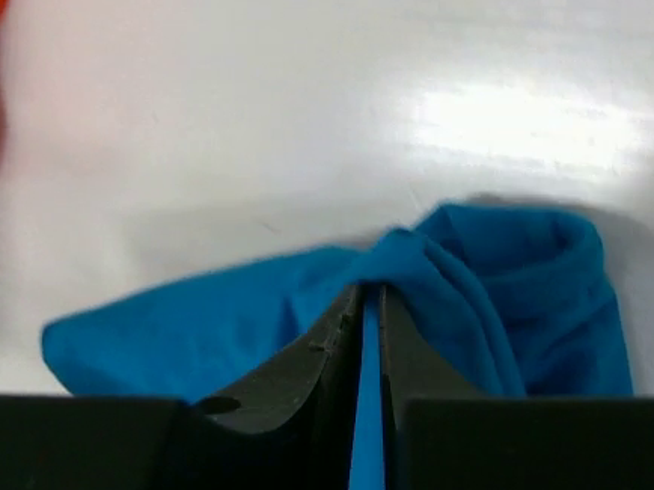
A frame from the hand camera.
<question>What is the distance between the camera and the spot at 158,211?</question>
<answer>283mm</answer>
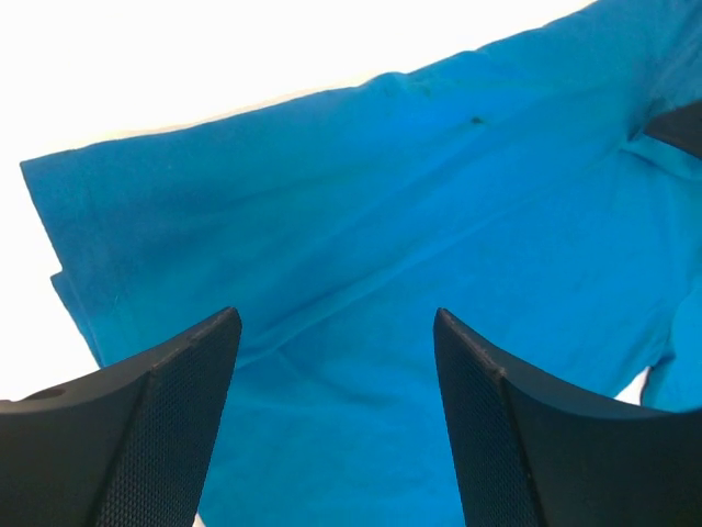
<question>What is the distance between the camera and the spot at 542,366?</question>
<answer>345mm</answer>
